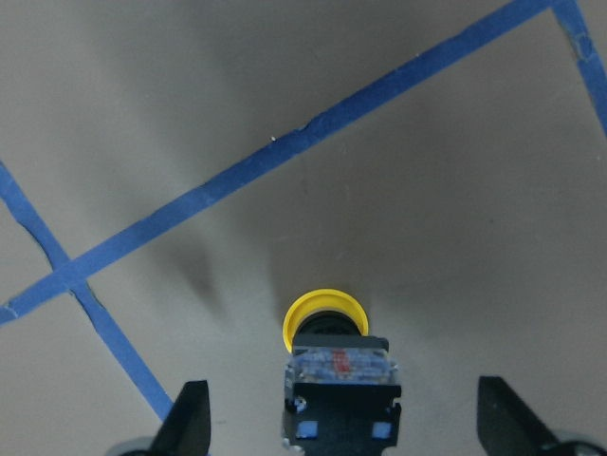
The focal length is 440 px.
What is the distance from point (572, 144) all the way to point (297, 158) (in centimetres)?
11.9

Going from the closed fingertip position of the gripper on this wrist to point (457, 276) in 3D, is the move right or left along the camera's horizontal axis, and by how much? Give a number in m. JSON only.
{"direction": "right", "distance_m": 0.056}

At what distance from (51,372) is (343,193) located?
15.6 centimetres

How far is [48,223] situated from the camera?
0.188 metres

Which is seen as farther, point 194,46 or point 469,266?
point 469,266

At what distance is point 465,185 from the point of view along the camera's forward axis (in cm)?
19.1

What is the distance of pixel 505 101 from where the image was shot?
0.607ft

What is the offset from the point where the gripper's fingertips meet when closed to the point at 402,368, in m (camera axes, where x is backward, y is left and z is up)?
(-0.046, -0.033, -0.008)

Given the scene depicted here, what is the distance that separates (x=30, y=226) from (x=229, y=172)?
0.089m

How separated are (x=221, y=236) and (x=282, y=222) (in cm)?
2.7

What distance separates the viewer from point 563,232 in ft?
0.645

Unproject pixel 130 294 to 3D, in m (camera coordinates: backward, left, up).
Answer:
(-0.195, 0.079, -0.030)

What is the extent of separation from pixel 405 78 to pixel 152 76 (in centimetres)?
10.4

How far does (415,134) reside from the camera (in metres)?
0.186

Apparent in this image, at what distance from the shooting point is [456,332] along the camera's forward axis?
0.204 meters

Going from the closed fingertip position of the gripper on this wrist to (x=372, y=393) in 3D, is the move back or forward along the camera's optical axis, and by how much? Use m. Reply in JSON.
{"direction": "back", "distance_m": 0.019}

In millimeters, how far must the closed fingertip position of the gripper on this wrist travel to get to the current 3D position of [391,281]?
57

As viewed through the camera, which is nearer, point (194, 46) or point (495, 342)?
point (194, 46)

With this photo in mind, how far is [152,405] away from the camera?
20.6 cm

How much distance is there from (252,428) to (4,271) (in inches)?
5.23

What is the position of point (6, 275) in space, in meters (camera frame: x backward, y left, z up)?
(-0.191, 0.132, -0.021)

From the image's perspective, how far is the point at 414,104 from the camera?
184 millimetres

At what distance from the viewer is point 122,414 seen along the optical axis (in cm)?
20.6

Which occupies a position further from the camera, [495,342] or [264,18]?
[495,342]

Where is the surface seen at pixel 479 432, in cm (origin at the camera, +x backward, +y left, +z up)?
(-14.5, -5.7, -6.8)
